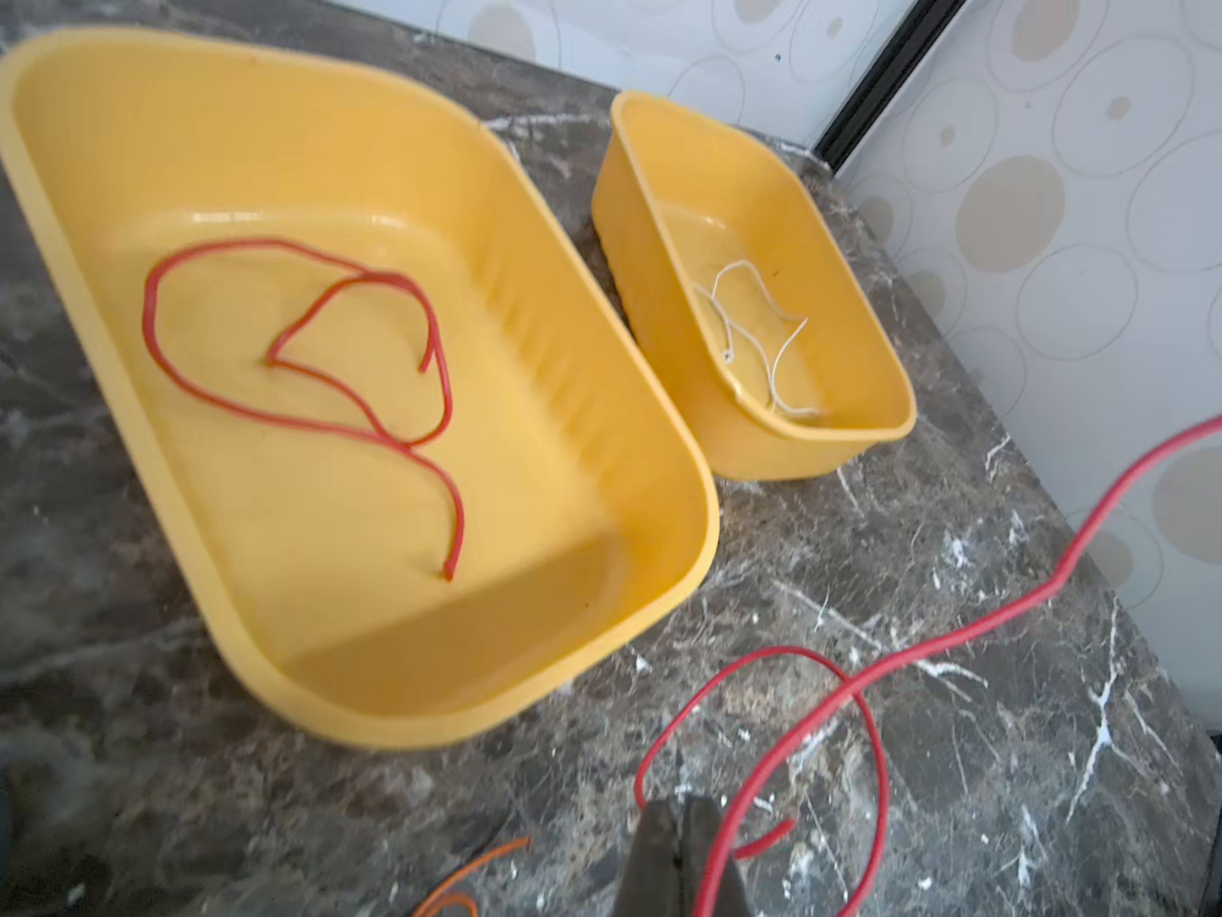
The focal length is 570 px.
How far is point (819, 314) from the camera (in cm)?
40.4
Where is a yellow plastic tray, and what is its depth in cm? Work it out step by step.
Location: (168, 142)
Opposite edges: (126, 444), (570, 243)
Apparent size = √((570 - 126)² + (444 - 243)²) = 487 px
True size ≈ 16.9 cm
Distance from the camera = focal length · true size / apparent size = 570 · 16.9 / 487 = 19.8 cm
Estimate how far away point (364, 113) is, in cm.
24.2
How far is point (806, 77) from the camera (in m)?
0.618
